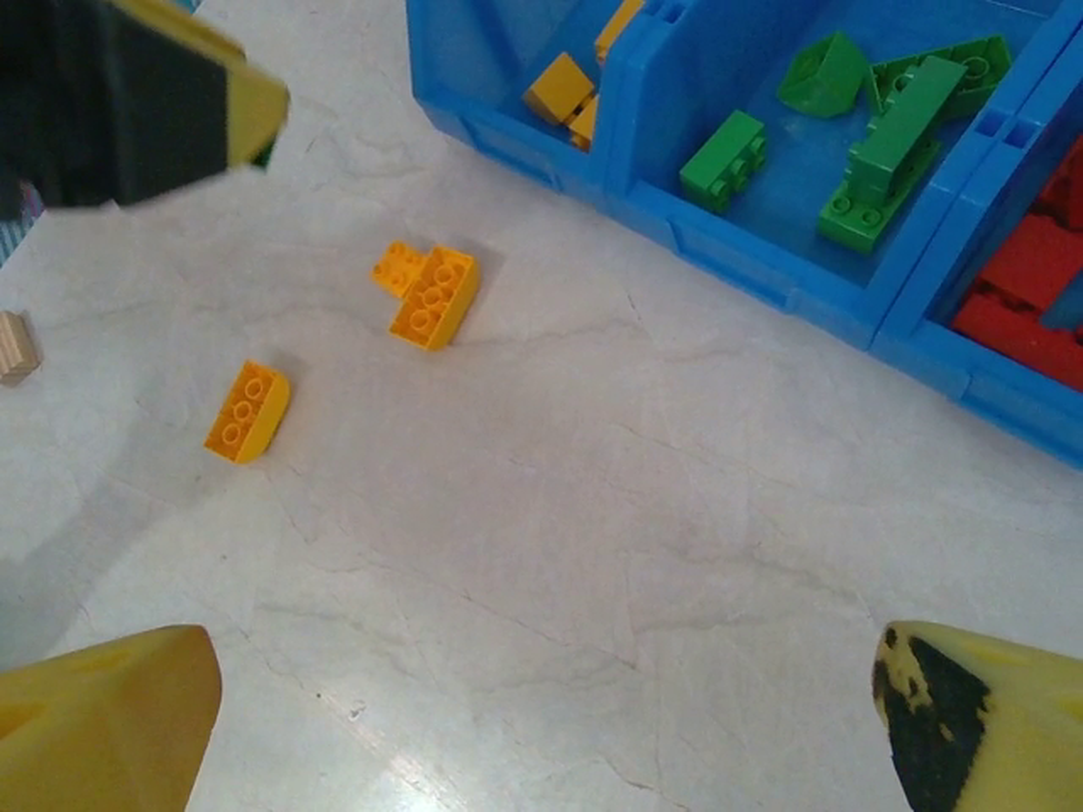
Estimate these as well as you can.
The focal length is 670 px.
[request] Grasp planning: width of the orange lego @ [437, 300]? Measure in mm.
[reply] 38 millimetres
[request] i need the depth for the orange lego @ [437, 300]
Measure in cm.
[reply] 41.4 centimetres
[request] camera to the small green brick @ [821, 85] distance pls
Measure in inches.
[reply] 14.2 inches
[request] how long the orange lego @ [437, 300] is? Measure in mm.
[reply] 62 millimetres
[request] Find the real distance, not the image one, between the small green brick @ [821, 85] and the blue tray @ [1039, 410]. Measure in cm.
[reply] 20.5 centimetres
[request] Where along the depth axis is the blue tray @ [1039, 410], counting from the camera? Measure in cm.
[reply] 26.9 centimetres
